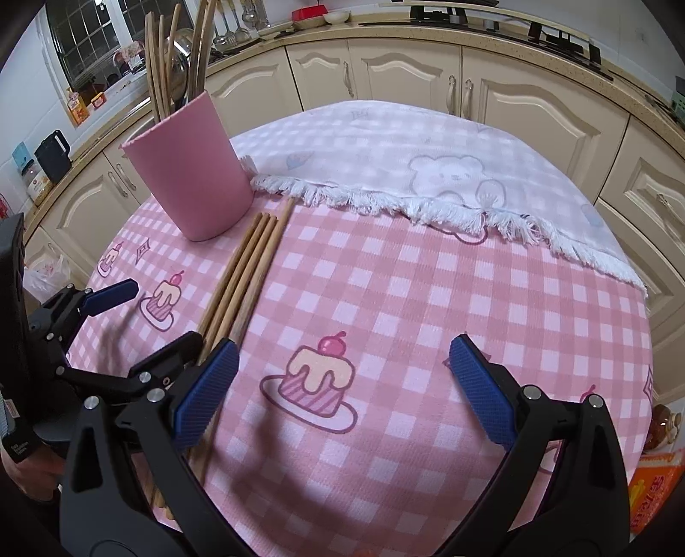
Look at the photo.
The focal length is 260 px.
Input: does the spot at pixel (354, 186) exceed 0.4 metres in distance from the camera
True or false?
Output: False
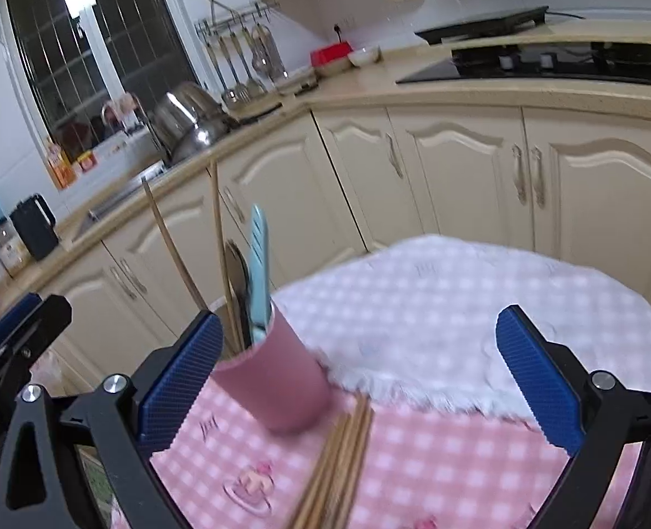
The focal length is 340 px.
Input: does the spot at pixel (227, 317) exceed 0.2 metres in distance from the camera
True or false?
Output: True
